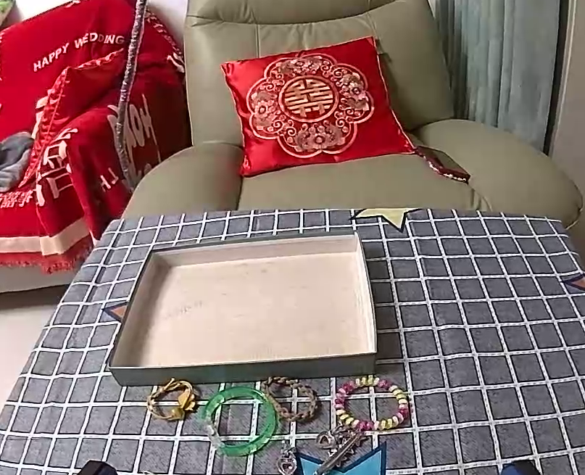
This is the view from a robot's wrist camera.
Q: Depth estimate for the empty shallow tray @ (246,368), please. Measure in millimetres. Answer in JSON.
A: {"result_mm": 438}
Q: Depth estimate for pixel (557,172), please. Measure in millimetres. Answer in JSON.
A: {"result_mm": 845}
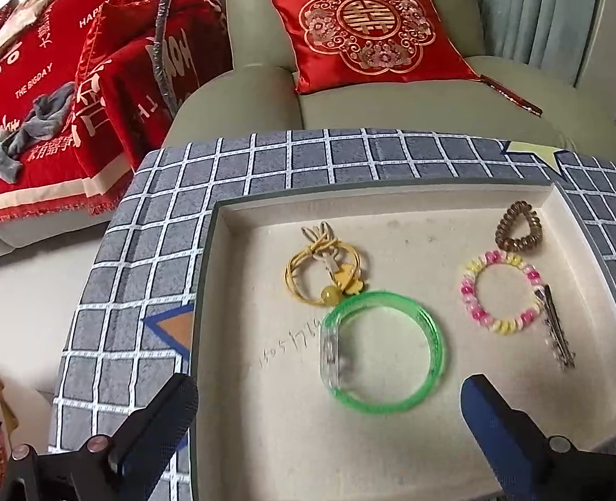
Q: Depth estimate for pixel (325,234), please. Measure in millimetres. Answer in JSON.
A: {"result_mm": 232}
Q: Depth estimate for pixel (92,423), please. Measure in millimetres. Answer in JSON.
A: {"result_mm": 174}
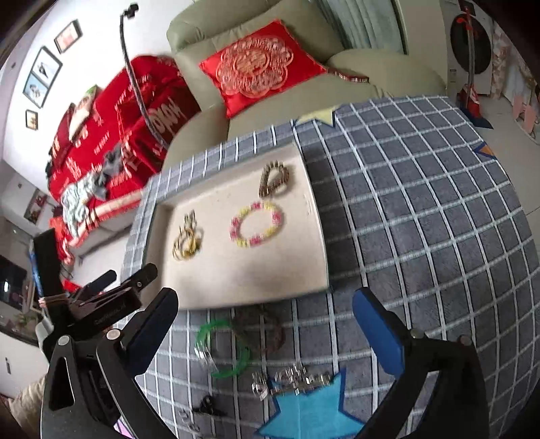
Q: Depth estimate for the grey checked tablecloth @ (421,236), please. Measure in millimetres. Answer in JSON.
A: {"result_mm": 180}
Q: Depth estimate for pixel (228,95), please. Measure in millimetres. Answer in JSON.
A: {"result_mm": 661}
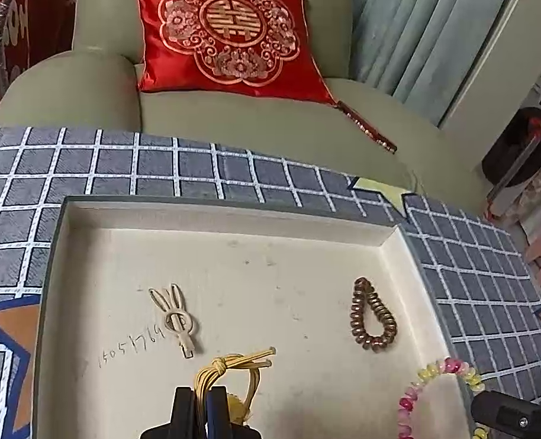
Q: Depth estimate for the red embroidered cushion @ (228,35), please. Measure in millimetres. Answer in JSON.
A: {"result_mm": 703}
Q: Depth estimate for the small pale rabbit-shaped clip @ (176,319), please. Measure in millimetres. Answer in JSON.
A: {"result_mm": 223}
